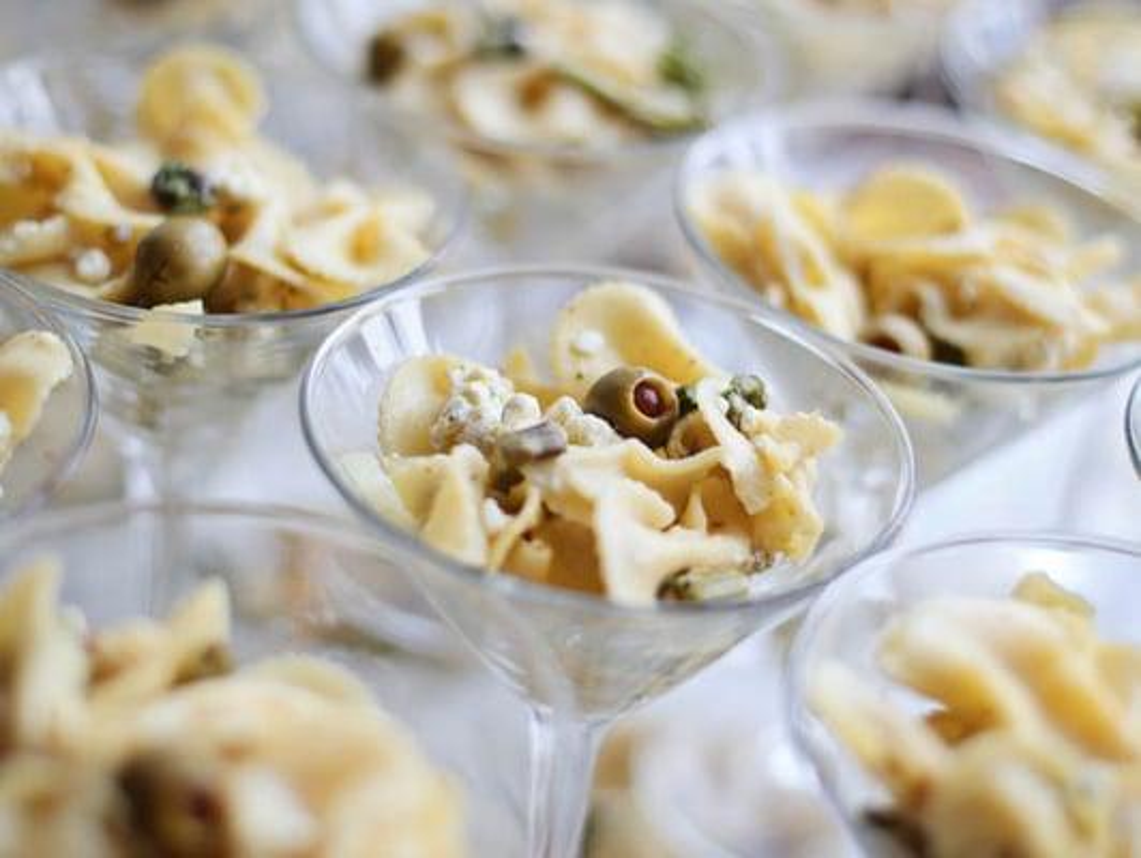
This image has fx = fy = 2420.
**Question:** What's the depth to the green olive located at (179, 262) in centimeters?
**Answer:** It's 47 cm away.

